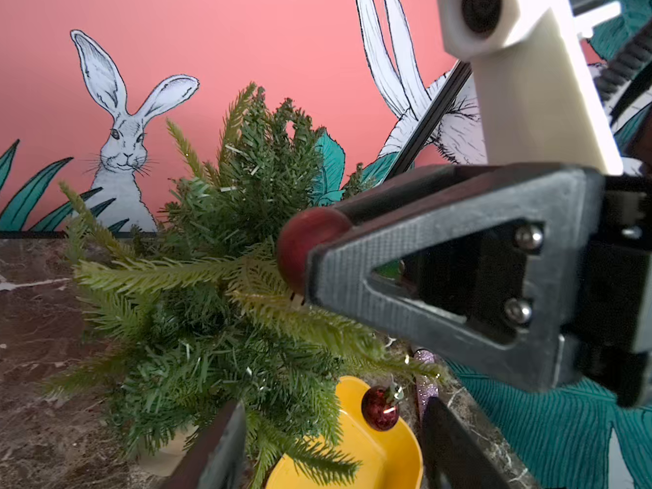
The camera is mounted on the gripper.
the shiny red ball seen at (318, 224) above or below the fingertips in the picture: above
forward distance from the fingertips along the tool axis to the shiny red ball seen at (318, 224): 2.5 centimetres
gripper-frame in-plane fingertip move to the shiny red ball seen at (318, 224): 0.4 centimetres to the left / 4.5 centimetres up
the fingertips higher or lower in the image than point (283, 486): higher
